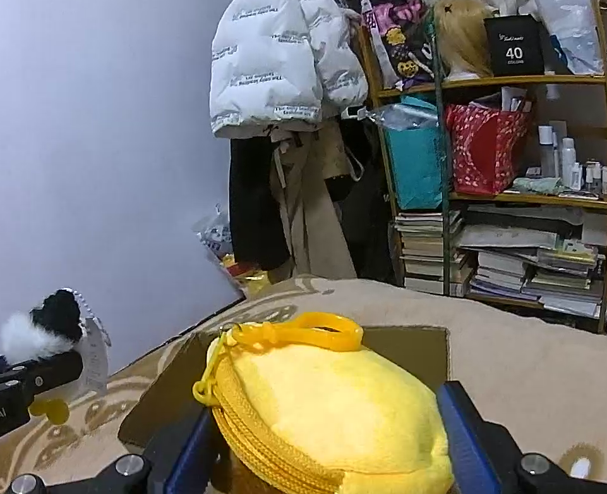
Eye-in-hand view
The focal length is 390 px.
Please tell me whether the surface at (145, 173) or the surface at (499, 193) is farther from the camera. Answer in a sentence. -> Out of the surface at (145, 173) and the surface at (499, 193), the one further from the camera is the surface at (145, 173).
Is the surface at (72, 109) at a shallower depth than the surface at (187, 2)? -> Yes
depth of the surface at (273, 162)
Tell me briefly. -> From the lens, the surface at (273, 162) is about 1.21m away.
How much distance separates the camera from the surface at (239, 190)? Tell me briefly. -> From the lens, the surface at (239, 190) is about 1.24m away.
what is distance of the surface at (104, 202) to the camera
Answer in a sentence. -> From the viewpoint of this photo, the surface at (104, 202) is 1.18m away.
